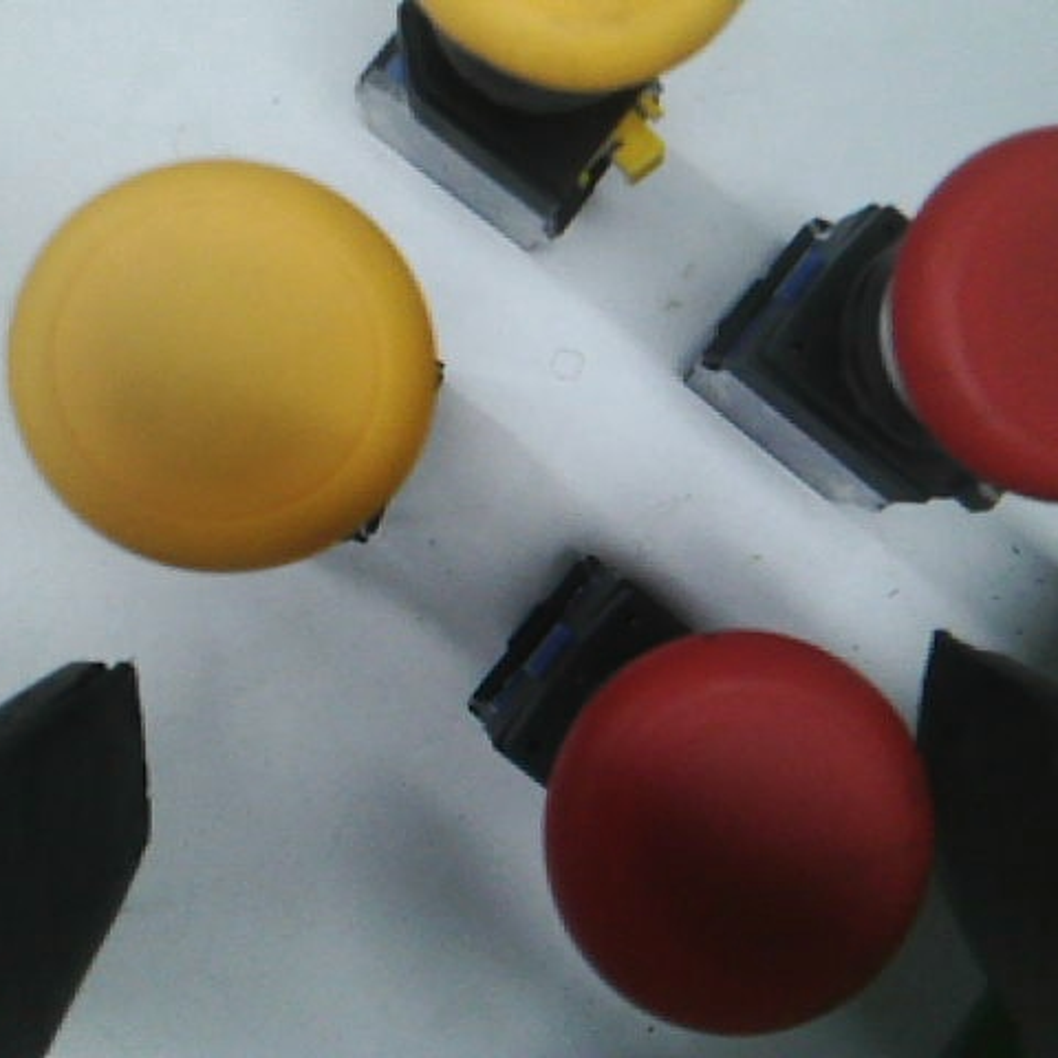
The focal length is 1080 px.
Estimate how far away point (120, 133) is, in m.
0.17
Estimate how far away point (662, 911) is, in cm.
10.2
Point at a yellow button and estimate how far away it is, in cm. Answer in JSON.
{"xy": [223, 347], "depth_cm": 9.7}
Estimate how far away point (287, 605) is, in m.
0.17
